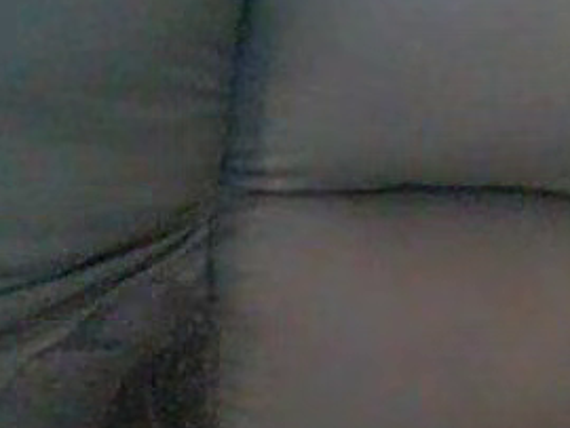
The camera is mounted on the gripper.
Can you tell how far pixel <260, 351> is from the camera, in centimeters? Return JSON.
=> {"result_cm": 63.2}
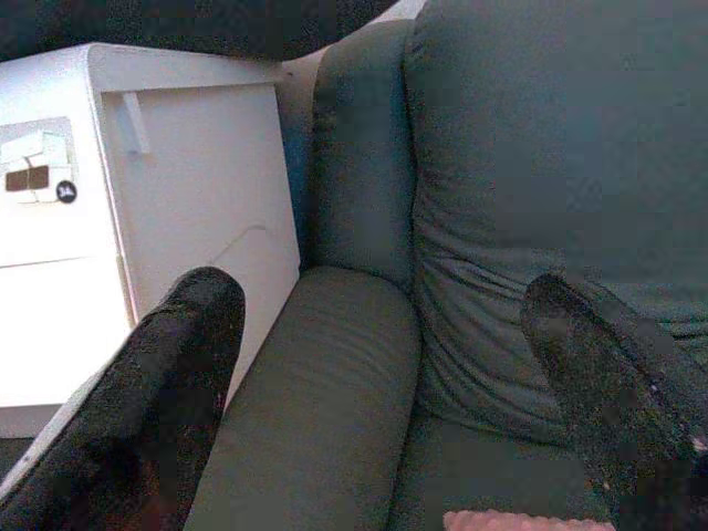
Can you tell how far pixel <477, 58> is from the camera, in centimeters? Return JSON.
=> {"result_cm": 52.1}
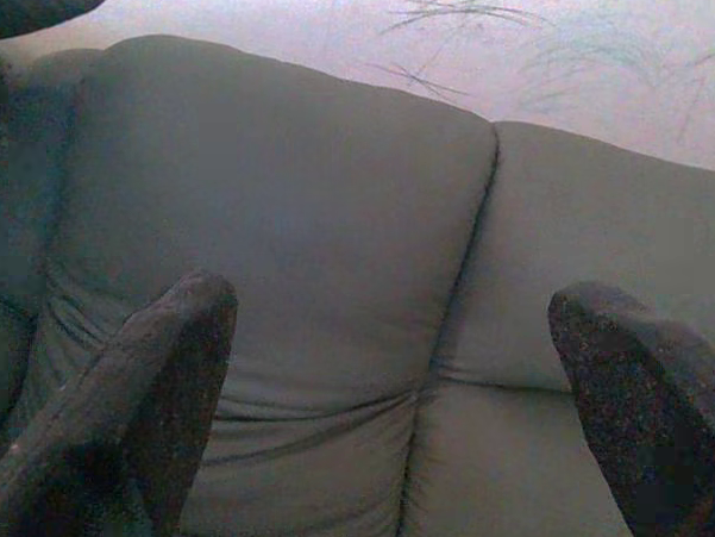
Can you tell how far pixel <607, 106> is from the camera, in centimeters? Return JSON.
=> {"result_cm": 80.8}
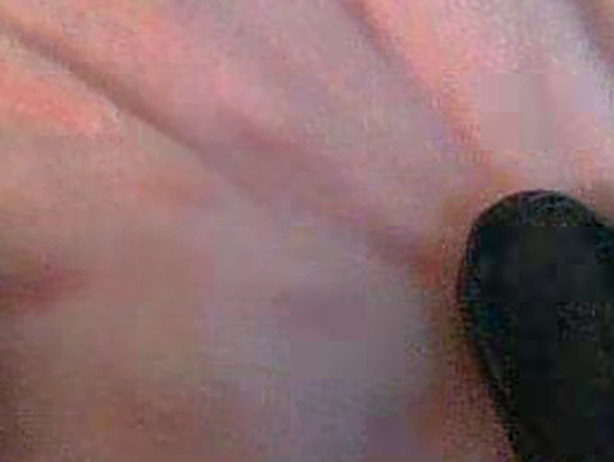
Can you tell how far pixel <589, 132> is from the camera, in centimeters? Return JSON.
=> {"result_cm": 11.0}
